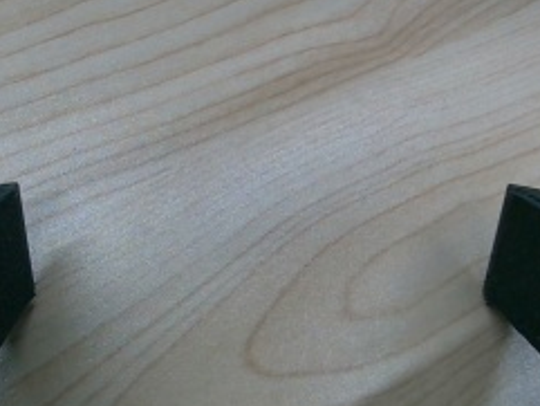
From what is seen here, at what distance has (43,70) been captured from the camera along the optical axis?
0.370 feet

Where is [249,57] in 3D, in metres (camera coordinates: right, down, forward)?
(-0.005, -0.036, 0.120)

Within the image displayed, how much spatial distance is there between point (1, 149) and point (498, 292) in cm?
10.7

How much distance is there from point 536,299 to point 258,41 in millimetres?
83

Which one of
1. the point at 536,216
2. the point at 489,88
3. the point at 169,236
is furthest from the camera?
the point at 489,88

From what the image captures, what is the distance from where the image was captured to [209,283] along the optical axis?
0.316ft

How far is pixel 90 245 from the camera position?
0.097m

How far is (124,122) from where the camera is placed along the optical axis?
4.30 inches

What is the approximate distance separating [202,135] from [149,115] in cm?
1.4

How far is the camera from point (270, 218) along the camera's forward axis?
0.340 feet

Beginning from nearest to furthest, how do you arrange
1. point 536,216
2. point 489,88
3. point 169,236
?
1. point 536,216
2. point 169,236
3. point 489,88

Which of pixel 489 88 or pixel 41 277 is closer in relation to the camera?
pixel 41 277

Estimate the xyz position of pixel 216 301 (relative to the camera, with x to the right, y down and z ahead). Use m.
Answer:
(-0.011, 0.019, 0.095)

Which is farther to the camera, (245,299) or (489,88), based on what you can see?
(489,88)

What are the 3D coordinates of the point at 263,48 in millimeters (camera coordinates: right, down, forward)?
(-2, -39, 122)

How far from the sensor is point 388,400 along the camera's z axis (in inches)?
3.60

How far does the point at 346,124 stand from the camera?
115 mm

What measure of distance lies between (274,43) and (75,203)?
6.3 cm

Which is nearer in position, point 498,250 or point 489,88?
point 498,250

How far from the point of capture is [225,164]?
0.108m

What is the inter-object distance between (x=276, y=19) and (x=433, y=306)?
0.260ft

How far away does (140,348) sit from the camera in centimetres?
9.0
